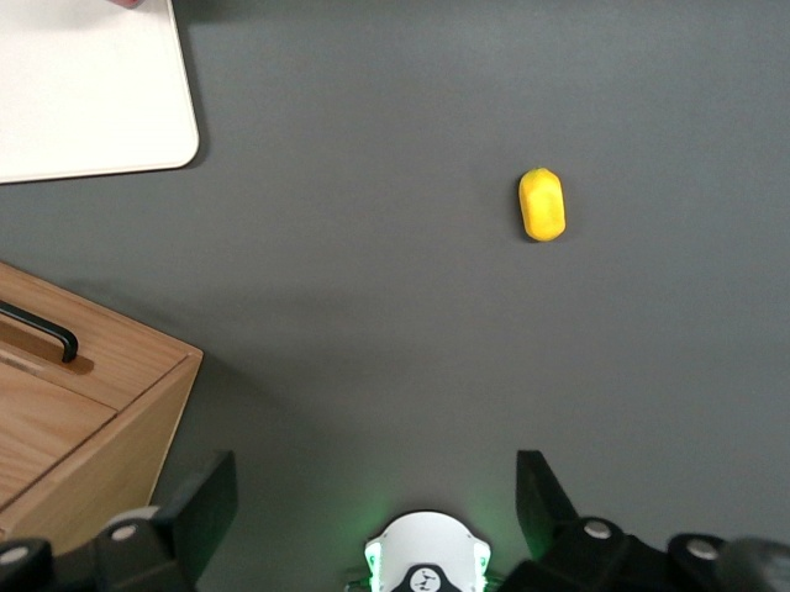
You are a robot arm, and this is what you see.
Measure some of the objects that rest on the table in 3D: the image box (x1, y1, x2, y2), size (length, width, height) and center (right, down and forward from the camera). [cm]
yellow block: [518, 168, 565, 242], [7.6, 4.3, 4.6], [16.2, -10.4, 53.6] cm

